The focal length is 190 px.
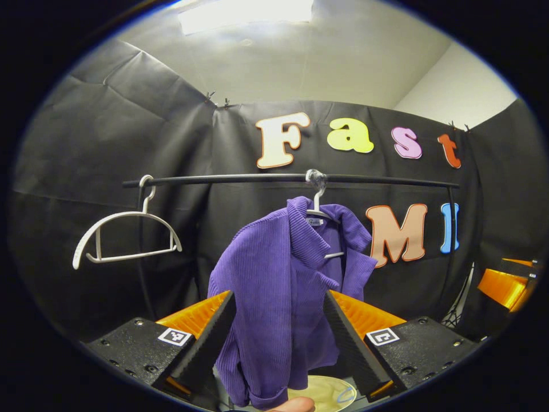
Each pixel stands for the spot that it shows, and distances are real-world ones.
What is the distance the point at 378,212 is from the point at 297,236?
55.5cm

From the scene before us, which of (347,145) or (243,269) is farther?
(347,145)

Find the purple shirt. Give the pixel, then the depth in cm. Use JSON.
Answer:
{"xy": [281, 297], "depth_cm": 20.4}

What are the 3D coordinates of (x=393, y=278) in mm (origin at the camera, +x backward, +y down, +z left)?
(-600, 350, -506)

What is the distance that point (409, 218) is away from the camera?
62.7 centimetres

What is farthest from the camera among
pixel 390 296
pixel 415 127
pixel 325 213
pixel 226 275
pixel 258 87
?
pixel 258 87

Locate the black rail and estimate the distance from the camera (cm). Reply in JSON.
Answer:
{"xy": [287, 178], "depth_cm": 33.7}

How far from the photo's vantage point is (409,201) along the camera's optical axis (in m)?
0.643

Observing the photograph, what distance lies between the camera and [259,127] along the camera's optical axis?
82.9 cm

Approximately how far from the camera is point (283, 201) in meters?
0.738

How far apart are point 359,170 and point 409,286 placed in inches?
24.90

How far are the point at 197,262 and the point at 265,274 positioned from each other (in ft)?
2.008

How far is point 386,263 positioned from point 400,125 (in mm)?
811

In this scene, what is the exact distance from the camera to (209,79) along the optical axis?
138.0 centimetres

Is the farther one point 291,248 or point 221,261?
point 291,248

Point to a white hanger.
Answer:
(319, 213)

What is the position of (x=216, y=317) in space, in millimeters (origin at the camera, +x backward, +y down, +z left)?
(-94, 82, 39)

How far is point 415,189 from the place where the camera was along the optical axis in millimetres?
644

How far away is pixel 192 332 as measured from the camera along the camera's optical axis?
0.235ft

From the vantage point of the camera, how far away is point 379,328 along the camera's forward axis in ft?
0.222
